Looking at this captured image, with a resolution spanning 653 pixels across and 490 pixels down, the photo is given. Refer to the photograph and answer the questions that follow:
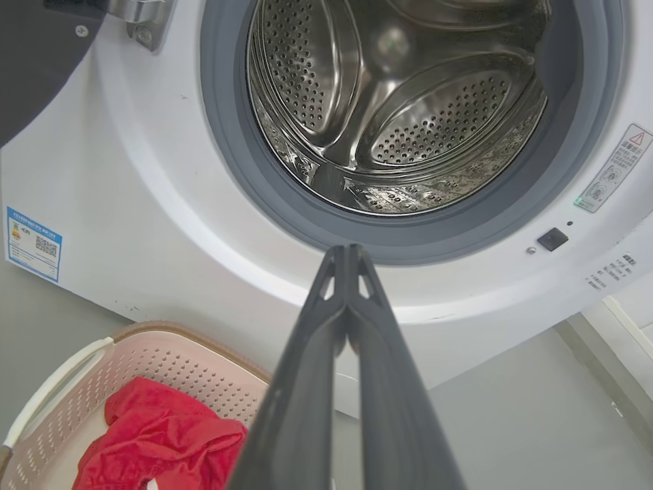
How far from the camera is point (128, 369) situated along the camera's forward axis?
1.421 feet

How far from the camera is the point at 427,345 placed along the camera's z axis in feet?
1.427

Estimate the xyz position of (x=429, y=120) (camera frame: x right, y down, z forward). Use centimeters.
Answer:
(21.7, -26.3, 68.2)

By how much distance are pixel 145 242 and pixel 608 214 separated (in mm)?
492

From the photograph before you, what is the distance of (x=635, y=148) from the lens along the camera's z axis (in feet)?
0.844

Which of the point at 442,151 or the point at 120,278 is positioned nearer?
the point at 120,278

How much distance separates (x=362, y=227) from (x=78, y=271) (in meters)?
0.377

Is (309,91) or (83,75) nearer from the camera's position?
(83,75)

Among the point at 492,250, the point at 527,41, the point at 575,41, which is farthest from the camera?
the point at 527,41

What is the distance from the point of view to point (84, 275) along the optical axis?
1.509ft

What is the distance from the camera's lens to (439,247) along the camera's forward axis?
0.358m

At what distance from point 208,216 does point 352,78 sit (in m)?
0.437

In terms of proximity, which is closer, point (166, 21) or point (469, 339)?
point (166, 21)

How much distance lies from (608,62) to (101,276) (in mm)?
584

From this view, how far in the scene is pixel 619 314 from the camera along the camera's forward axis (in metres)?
1.475

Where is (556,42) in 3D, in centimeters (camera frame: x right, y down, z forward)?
(19.4, -17.1, 25.5)

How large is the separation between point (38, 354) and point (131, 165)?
0.309 m

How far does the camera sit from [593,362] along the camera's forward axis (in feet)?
4.443

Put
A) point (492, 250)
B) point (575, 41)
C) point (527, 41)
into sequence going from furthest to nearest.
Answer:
point (527, 41) > point (492, 250) > point (575, 41)

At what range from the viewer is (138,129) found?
0.327m

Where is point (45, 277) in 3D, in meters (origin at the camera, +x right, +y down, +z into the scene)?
(-0.385, 0.044, 0.477)

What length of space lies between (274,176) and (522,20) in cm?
52.7

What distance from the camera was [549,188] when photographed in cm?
29.3
